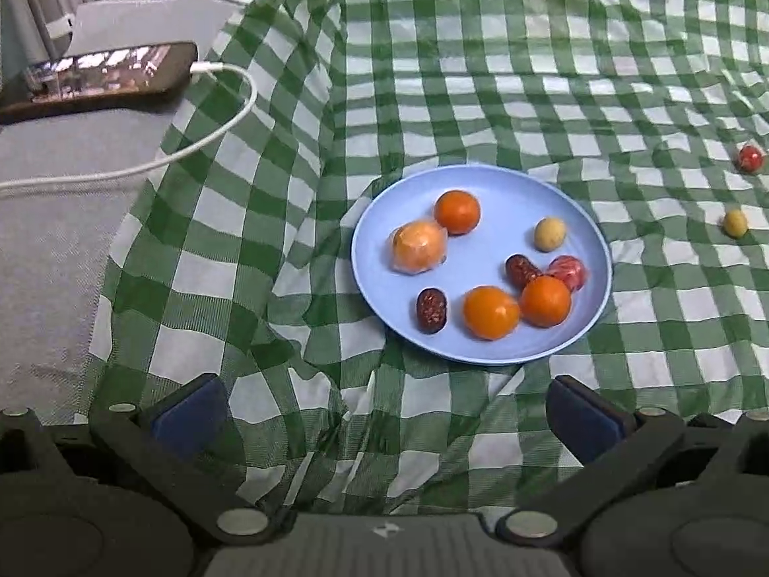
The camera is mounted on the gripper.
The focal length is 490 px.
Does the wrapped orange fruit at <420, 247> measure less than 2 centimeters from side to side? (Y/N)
N.

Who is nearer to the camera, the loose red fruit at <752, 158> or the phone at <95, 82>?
The phone.

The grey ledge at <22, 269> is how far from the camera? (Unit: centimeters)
19.2 centimeters.

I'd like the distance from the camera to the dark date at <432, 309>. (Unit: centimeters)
34.0 centimeters.

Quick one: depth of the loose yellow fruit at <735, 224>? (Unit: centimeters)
39.3 centimeters.

